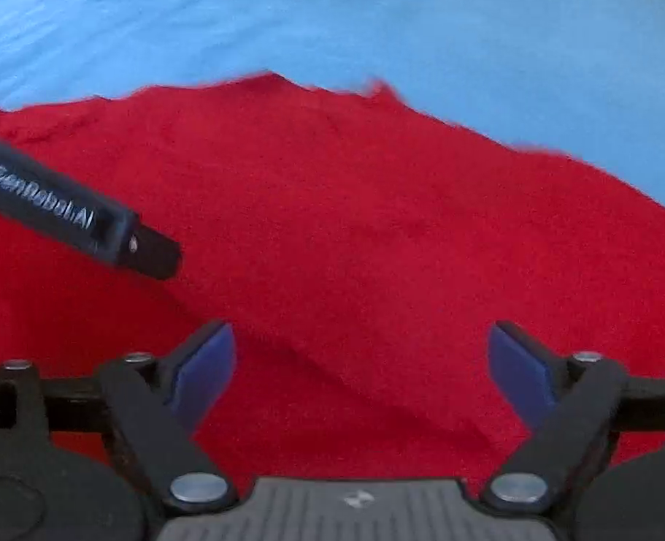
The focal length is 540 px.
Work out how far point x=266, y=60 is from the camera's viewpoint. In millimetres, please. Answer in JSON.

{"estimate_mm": 346}

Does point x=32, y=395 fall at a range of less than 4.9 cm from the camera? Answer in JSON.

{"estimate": false}

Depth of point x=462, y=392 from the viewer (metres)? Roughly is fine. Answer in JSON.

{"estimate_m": 0.17}

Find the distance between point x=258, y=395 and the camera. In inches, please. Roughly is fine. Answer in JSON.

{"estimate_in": 7}

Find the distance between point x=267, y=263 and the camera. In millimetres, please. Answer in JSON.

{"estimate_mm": 205}

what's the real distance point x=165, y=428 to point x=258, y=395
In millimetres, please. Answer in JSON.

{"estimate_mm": 101}

